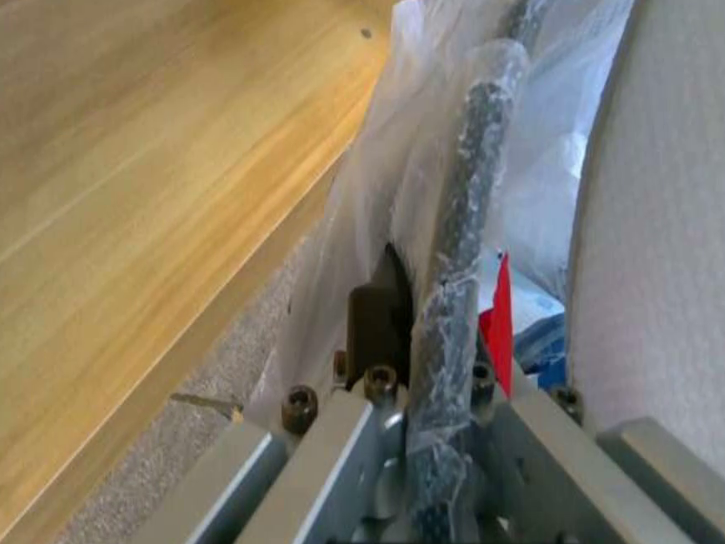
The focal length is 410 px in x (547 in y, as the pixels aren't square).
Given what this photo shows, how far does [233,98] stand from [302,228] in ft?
0.408

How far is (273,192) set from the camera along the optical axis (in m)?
0.396

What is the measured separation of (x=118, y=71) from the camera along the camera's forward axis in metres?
0.393

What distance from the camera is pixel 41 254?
1.031ft

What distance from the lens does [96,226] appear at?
0.334m

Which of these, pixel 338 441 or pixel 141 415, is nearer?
pixel 338 441

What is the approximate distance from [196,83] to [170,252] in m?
0.149

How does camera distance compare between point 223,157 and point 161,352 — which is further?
point 223,157

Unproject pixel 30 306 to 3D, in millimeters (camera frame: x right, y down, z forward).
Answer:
(-249, 19, 300)

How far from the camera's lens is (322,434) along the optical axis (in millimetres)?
88

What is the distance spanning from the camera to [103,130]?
366mm

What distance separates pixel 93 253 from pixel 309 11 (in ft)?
1.077

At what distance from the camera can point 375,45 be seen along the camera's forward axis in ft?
1.681

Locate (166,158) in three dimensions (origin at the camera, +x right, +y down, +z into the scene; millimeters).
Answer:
(-182, -78, 374)

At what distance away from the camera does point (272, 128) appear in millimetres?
422

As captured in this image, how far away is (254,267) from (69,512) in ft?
0.704

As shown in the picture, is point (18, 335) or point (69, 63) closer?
point (18, 335)
